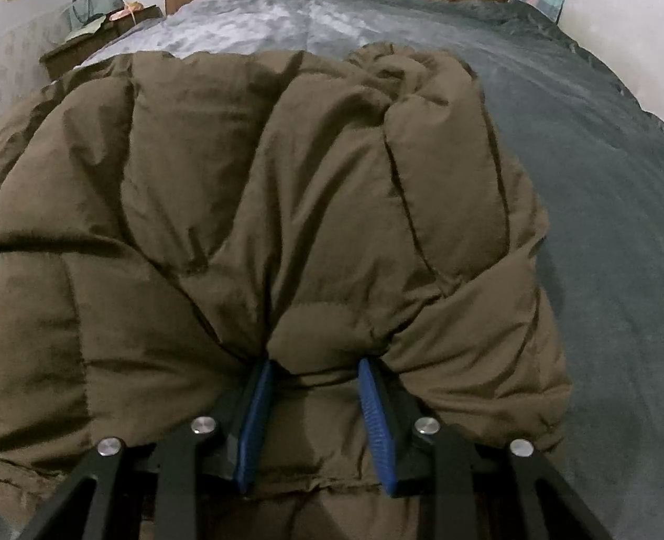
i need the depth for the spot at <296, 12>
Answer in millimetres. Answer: approximately 725 mm
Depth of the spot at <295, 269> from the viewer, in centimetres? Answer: approximately 10.5 cm
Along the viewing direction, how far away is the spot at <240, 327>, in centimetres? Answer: approximately 10.5 cm
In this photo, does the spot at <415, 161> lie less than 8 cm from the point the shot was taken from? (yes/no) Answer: no
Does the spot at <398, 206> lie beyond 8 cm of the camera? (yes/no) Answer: yes
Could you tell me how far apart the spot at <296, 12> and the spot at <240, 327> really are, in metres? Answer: approximately 0.995 m
